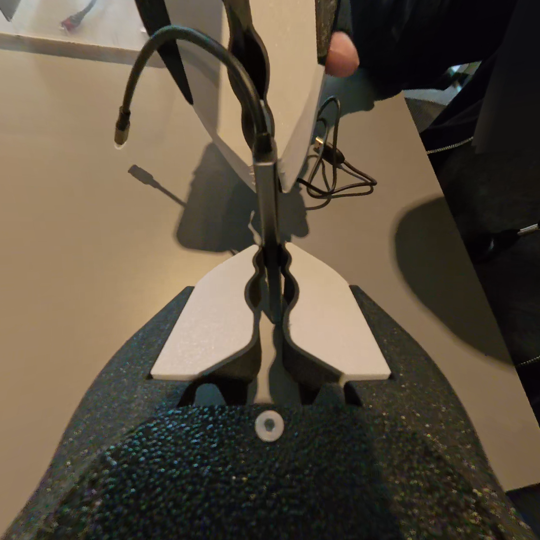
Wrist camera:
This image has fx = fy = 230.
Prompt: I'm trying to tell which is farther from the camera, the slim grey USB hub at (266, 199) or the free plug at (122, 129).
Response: free plug

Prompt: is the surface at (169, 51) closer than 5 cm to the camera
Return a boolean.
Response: False

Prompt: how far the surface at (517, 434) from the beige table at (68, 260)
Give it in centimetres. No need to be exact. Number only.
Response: 38

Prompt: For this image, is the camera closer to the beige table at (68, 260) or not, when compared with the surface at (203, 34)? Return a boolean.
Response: False

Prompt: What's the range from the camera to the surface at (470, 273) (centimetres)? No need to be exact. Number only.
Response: 23

